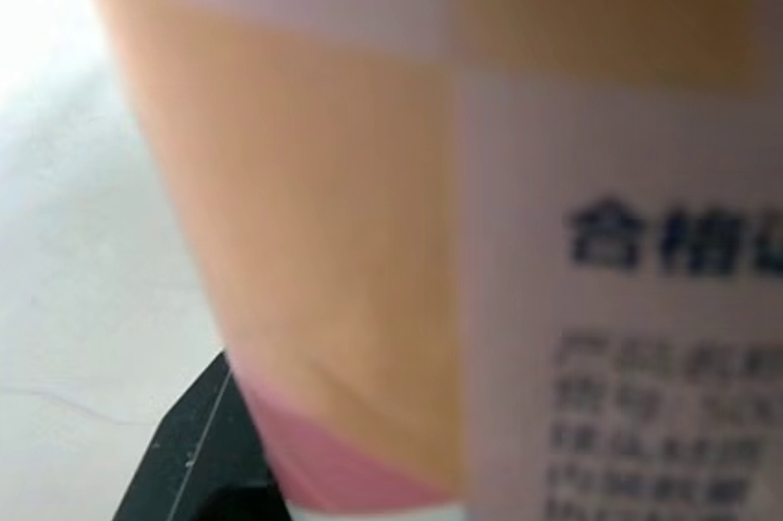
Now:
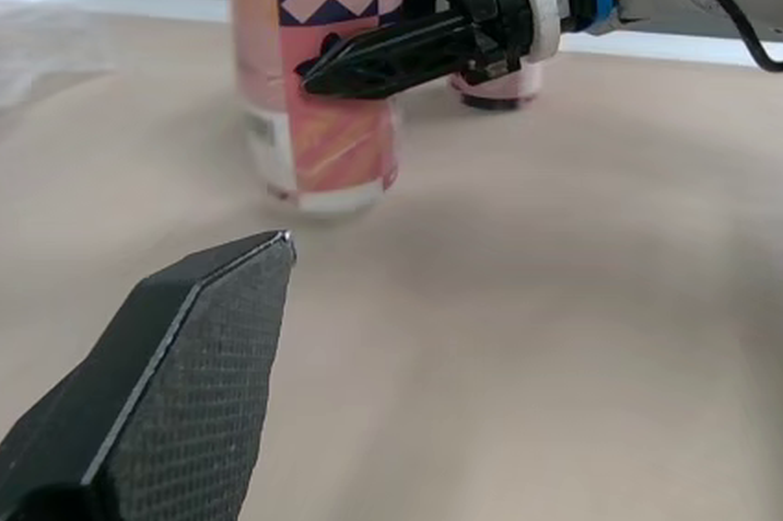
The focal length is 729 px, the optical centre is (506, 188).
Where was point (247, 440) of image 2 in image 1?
on the gripper
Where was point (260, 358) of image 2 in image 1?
on the gripper
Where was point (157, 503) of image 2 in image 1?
on the gripper
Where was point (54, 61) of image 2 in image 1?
out of view
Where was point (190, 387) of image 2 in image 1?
on the gripper
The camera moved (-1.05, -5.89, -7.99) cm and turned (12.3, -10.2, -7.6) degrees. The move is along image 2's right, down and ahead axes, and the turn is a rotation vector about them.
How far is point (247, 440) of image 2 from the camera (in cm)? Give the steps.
Match in image 1: it moves with the camera, so can't triangulate
Depth ≈ 8.3 cm
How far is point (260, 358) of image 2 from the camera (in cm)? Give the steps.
Match in image 1: it moves with the camera, so can't triangulate
Depth ≈ 8.9 cm
